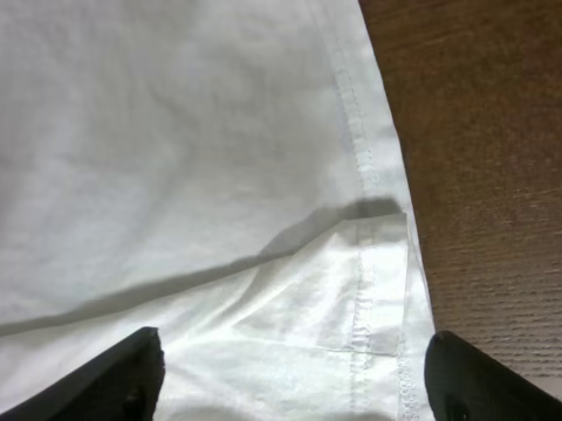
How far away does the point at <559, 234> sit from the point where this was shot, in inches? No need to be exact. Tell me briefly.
About 6 in from the camera.
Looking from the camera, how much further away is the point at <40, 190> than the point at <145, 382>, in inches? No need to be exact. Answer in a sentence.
I'd say 5 in.
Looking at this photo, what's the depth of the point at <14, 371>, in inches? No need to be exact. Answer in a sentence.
The depth is 9 in.
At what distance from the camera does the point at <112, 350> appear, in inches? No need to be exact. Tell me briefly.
Close to 3 in.
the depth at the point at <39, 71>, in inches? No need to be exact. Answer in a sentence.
The camera is 9 in from the point at <39, 71>.
